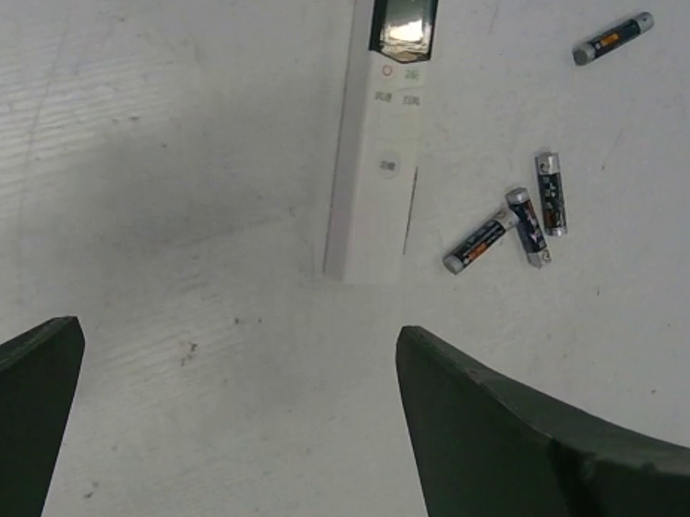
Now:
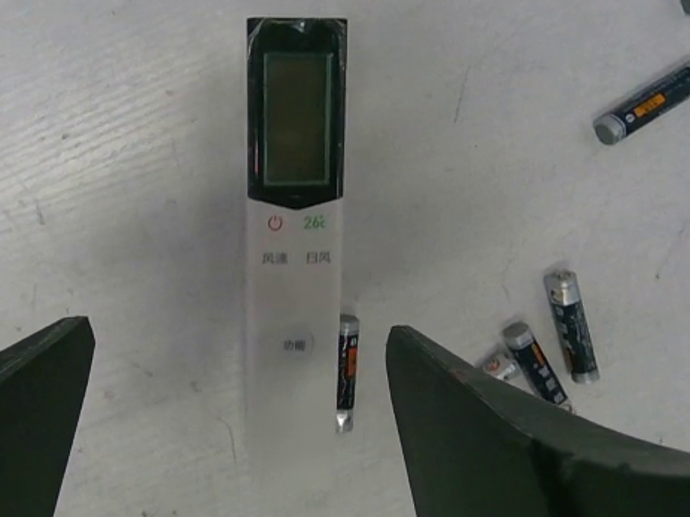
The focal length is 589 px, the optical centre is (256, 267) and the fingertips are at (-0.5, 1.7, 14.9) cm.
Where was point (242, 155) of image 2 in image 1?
[349, 32]
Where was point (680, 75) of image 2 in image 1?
[627, 23]
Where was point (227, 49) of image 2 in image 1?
out of view
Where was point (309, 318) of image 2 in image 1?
[399, 146]
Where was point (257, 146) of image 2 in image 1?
[381, 14]
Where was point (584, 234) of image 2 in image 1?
[562, 129]
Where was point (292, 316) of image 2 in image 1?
[389, 143]
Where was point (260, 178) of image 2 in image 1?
[381, 36]
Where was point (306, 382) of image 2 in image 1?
[392, 196]
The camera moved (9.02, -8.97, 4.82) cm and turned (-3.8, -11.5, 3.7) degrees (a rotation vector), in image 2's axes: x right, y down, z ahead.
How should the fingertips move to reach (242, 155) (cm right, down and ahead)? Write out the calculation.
Match in image 1: (349, 32)
Lens distortion: small
With the camera's turn undone = (349, 32) rotated by (3.8, 11.5, -3.7) degrees = (462, -39)
Parallax in x = 462 - 242 = 220 px
Pixels from centre = 462 - 256 = 206 px
Depth = (focal length × move right - pixels from centre × move ahead) / parallax = (589 × 9.02 - 206 × 4.82) / 220 = (5312.78 - 992.92) / 220 = 4319.86 / 220 = 19.6 cm
Right of the camera = (x - centre x) × depth / focal length = (242 - 256) × 19.6 / 589 = -0.5 cm
Down from the camera = (y - centre y) × depth / focal length = (155 - 267) × 19.6 / 589 = -3.7 cm
From the fingertips = (right, down, depth) - fingertips = (-0.5, -3.7, 19.6) - (-0.5, 1.7, 14.9) = (0.0, -5.4, 4.7) cm
Between the fingers? no
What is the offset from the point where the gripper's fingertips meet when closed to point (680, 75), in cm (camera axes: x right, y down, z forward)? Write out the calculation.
Match in image 1: (627, 23)
Lens distortion: small
With the camera's turn undone = (627, 23) rotated by (3.8, 11.5, -3.7) degrees = (814, -104)
Parallax in y = -104 - 75 = -179 px
Pixels from centre = -104 - 267 = -371 px
Depth = (focal length × move down - pixels from centre × move ahead) / parallax = (589 × (-8.97) - (-371) × 4.82) / (-179) = (-5283.33 - (-1788.22)) / (-179) = -3495.11 / (-179) = 19.5 cm
Right of the camera ≈ 14.3 cm
Down from the camera ≈ -6.5 cm
From the fingertips = (right, down, depth) - fingertips = (14.3, -6.5, 19.5) - (-0.5, 1.7, 14.9) = (14.8, -8.2, 4.6) cm
Between the fingers? no
